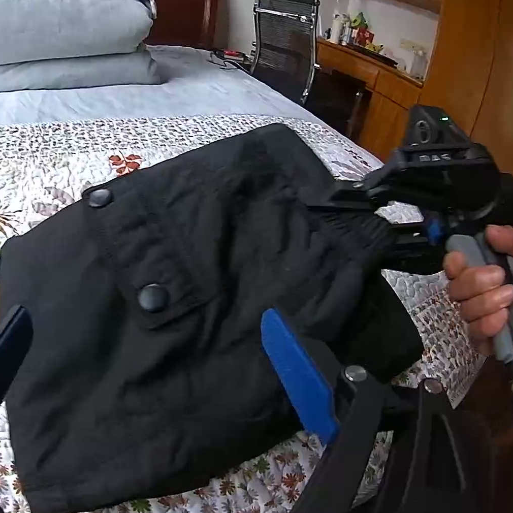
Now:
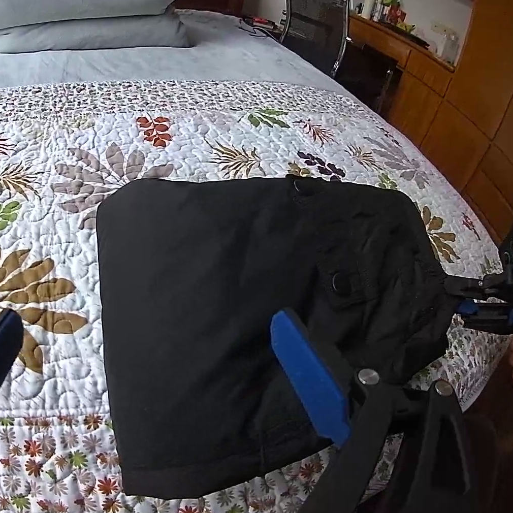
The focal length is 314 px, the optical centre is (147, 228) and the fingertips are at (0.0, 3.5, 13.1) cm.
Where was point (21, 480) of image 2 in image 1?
[9, 498]
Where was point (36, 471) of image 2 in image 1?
[24, 490]
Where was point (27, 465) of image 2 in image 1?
[14, 484]
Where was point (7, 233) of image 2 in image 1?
out of view
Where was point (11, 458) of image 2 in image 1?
out of view
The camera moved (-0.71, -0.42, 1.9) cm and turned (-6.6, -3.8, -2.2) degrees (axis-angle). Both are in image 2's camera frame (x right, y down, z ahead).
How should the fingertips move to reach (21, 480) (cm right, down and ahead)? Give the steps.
Match in image 1: (9, 498)
Lens distortion: too large to triangulate
Depth ≈ 15.0 cm
Right of the camera ≈ -8.7 cm
Down from the camera ≈ 17.3 cm
Offset = (right, down, depth) - fingertips = (-8.7, 17.3, 15.0) - (0.0, 3.5, 13.1) = (-8.7, 13.8, 1.9) cm
Between the fingers? no
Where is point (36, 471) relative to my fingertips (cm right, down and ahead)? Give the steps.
Match in image 1: (24, 490)
Lens distortion: too large to triangulate
Depth ≈ 15.7 cm
Right of the camera ≈ -7.6 cm
Down from the camera ≈ 16.7 cm
Offset = (right, down, depth) - fingertips = (-7.6, 16.7, 15.7) - (0.0, 3.5, 13.1) = (-7.6, 13.2, 2.6) cm
Between the fingers? no
